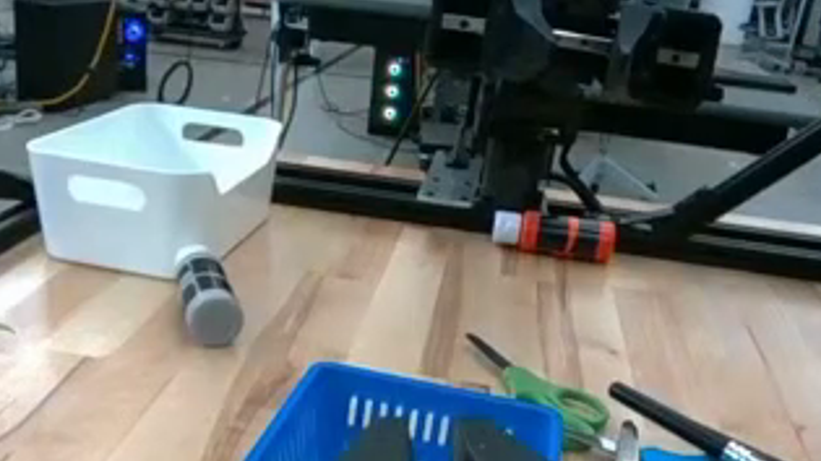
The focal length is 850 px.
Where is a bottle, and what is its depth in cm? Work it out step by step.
Pixel: (572, 238)
Edges: (493, 229), (612, 242)
Apparent size = sqrt((612 - 493)^2 + (242 - 229)^2) = 120 px
Real size ≈ 9.9 cm
Depth = focal length * real size / apparent size = 850 * 9.9 / 120 = 70.1 cm
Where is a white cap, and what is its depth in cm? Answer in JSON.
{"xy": [509, 220], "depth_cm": 71.4}
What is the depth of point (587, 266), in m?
0.699
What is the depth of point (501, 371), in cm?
51.7
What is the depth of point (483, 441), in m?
0.097
